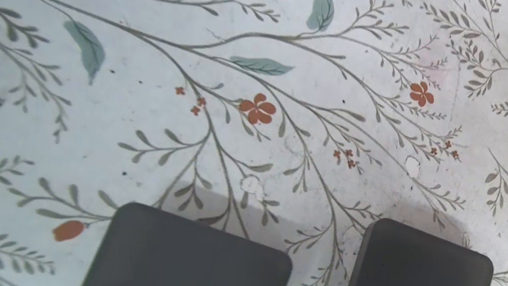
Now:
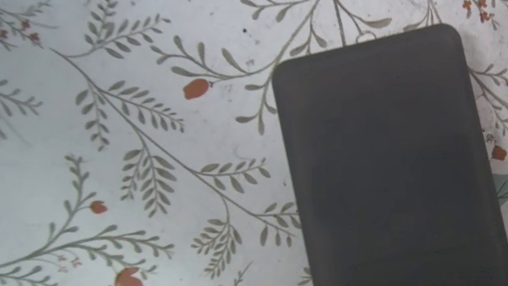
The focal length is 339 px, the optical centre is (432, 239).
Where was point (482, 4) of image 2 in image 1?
[349, 153]
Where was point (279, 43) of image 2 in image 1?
[163, 185]
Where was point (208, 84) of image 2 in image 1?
[84, 225]
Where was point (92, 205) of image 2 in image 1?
out of view
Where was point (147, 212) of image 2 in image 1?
out of view
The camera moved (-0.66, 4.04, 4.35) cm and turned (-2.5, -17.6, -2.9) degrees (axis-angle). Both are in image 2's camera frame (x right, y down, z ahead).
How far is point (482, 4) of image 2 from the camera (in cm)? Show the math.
In image 1: (349, 153)
Lens distortion: small, but non-square pixels can throw off triangulation
Depth ≈ 14.2 cm
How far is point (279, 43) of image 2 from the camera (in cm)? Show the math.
In image 1: (163, 185)
Lens distortion: small, but non-square pixels can throw off triangulation
Depth ≈ 14.1 cm
